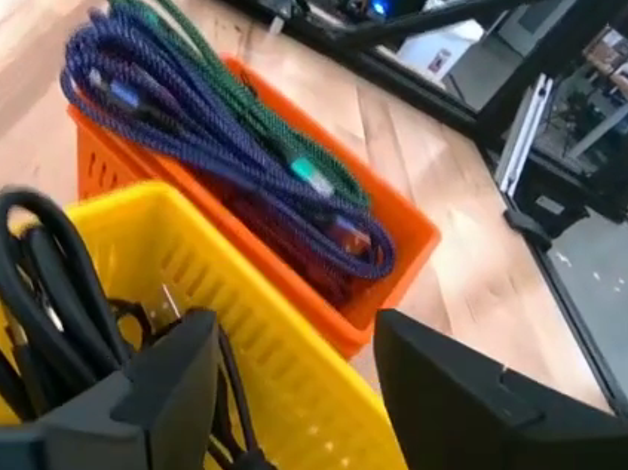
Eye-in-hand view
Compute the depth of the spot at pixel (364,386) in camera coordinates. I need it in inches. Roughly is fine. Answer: Approximately 6 inches.
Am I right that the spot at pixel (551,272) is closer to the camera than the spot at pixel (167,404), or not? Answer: No.
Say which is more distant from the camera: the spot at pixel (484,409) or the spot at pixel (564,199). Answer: The spot at pixel (564,199).
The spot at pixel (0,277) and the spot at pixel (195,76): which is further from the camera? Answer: The spot at pixel (195,76).
